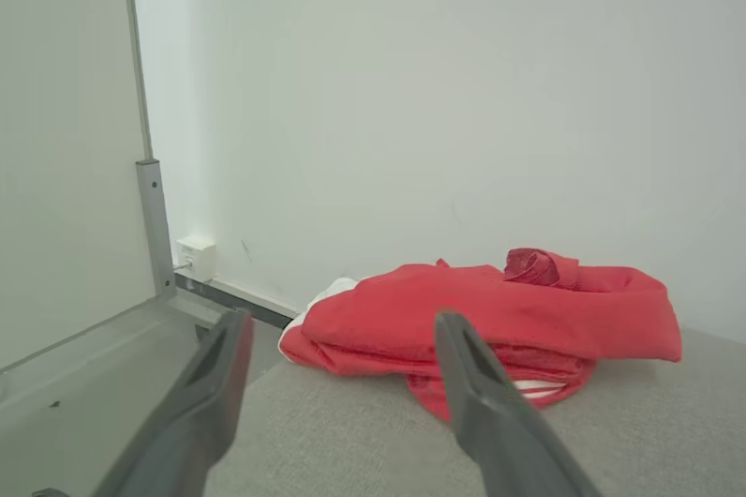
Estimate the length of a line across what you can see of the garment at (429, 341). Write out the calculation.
Real span ~ 29.8 cm
Opposite edges: (292, 361), (673, 307)
Span in the image = sqrt((673 - 292)**2 + (361 - 307)**2) = 385 px
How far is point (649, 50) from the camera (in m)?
0.542
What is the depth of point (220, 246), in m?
1.058
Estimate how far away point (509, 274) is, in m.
0.374
